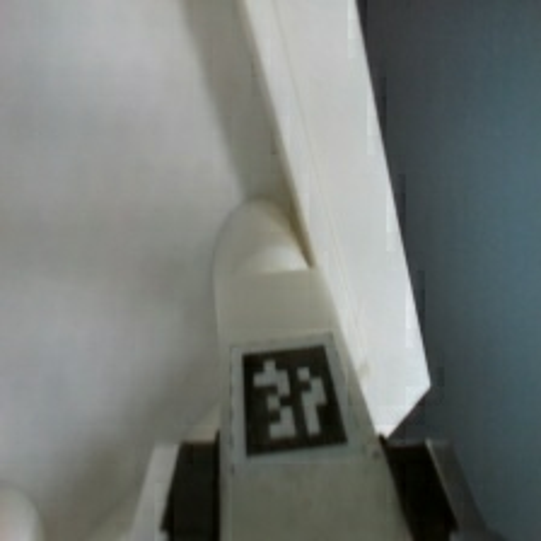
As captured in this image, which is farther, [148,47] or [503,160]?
[503,160]

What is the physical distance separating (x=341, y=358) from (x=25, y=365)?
0.114 meters

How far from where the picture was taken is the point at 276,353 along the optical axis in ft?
0.271

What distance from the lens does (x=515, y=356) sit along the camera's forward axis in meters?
0.192

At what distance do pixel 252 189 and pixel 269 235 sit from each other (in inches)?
0.65

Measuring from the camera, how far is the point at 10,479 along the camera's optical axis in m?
0.142

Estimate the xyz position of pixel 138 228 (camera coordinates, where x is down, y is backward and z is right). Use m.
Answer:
(-0.007, -0.132, -0.047)

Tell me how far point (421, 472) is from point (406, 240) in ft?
0.313

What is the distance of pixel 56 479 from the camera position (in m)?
0.146

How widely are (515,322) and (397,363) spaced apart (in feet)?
0.292

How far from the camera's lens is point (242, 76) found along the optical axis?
128 millimetres

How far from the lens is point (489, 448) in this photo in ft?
0.666

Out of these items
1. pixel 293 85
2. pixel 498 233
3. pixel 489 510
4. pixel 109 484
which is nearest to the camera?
pixel 293 85

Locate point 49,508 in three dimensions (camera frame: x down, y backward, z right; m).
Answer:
(0.053, -0.148, -0.087)

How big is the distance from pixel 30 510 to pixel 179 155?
9.7 centimetres

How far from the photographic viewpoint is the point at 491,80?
15.4 cm

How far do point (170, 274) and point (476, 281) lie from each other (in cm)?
13.6

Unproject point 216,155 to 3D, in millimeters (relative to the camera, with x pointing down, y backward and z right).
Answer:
(-22, -132, -20)

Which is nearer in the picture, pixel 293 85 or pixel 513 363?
pixel 293 85

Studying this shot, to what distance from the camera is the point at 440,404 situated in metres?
0.188

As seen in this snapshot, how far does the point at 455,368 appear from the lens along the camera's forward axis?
0.185m

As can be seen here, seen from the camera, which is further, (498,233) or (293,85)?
(498,233)

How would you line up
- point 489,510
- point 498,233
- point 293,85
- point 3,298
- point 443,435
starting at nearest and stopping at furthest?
point 293,85
point 3,298
point 498,233
point 443,435
point 489,510
